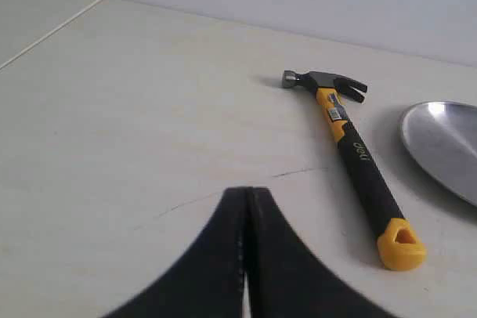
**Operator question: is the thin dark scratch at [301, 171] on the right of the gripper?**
yes

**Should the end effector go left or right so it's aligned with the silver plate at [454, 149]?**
Right, as far as I can tell.

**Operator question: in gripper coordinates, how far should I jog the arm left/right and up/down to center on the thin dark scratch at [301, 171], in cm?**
Move 5.4 centimeters right and 11.9 centimeters down.

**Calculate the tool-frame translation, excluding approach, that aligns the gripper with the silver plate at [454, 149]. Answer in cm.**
Go 23.8 centimeters right and 12.5 centimeters down.

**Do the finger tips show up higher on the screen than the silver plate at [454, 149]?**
No.

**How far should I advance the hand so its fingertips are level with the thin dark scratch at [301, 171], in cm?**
It's 24.0 centimeters.

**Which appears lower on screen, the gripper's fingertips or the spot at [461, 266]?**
The spot at [461, 266] is lower in the 2D image.

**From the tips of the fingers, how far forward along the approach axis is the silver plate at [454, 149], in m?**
Around 0.303 meters to go.

